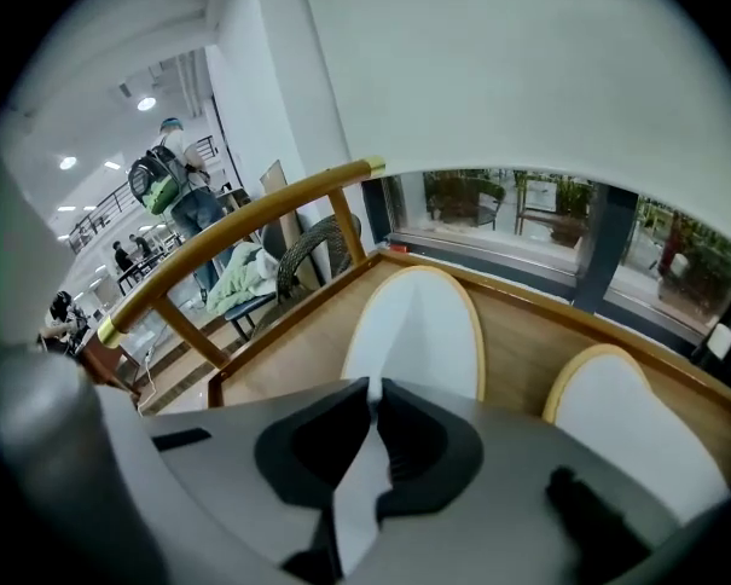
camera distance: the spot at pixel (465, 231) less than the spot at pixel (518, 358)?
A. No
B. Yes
A

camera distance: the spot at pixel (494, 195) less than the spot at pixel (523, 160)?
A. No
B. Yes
A

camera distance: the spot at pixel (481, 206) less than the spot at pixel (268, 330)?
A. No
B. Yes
A

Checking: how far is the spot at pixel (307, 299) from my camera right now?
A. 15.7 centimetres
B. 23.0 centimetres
B

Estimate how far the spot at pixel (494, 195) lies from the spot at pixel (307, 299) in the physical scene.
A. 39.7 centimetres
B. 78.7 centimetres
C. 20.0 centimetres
B

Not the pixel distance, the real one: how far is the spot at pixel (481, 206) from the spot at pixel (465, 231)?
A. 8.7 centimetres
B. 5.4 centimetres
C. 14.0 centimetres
C

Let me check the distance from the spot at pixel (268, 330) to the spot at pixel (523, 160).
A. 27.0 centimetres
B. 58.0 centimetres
B

